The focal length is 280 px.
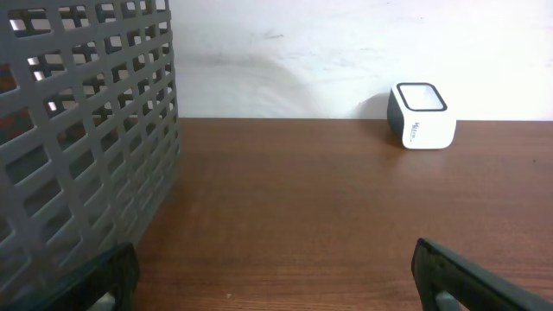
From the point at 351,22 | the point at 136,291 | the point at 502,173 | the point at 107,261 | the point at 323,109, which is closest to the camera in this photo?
the point at 107,261

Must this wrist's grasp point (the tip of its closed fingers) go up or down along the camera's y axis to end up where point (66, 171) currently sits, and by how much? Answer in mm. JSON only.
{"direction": "up", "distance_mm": 24}

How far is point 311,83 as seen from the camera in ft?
1.95

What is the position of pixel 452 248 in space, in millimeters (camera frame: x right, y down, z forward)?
(195, 103, 309)

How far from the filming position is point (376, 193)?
39.6cm

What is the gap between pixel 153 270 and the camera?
290 millimetres

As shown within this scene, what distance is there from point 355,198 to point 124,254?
33.7cm

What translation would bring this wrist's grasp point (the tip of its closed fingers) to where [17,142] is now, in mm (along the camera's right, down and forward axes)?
(-138, -41, 53)

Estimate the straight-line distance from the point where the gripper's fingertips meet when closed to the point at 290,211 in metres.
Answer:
0.27

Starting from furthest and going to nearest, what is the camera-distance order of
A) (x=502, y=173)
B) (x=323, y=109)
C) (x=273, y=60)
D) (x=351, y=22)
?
(x=323, y=109)
(x=273, y=60)
(x=351, y=22)
(x=502, y=173)

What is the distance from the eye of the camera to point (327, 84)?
0.59m

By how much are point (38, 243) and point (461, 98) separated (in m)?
0.70

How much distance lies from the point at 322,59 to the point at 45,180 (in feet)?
1.67

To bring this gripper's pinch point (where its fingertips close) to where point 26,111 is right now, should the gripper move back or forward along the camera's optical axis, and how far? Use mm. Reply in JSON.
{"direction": "forward", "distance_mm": 62}

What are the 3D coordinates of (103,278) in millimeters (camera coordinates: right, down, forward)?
(-48, 34, 76)

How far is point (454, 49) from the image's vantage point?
1.776 ft

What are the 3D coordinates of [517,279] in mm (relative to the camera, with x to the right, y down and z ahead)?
(238, 122, 275)

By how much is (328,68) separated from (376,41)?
10.2cm

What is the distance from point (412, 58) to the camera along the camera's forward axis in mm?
554

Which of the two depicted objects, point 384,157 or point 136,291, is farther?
point 384,157

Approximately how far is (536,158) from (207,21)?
2.091 ft

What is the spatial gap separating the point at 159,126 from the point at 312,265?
0.23 metres

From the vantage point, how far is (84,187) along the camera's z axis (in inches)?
8.15

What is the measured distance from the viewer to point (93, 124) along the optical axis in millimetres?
208

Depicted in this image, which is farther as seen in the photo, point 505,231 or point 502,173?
point 502,173

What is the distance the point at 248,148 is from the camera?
1.676 feet

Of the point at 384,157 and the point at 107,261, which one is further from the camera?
the point at 384,157
